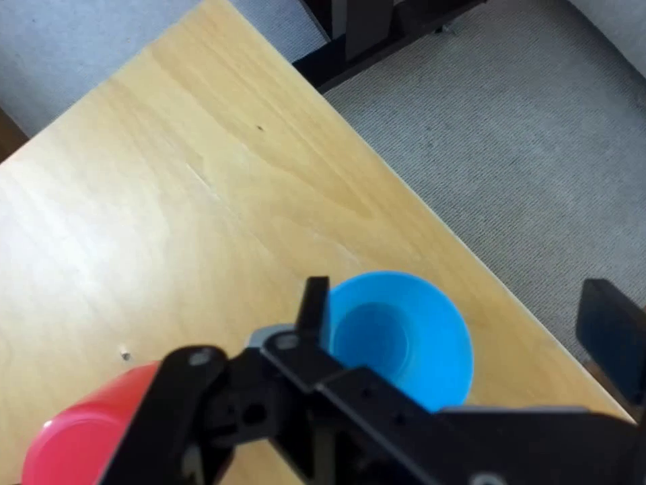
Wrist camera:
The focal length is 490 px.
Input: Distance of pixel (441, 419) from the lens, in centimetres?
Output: 8.4 cm
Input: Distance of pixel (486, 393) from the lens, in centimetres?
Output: 29.2 cm
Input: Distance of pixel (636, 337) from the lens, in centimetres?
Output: 12.3 cm
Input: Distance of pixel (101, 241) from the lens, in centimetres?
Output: 31.5 cm
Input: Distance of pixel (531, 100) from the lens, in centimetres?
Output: 110.2 cm
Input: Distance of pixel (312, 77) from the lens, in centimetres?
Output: 97.2 cm
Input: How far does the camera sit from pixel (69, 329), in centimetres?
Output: 30.9 cm
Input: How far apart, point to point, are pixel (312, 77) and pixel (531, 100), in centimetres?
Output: 51.4 cm
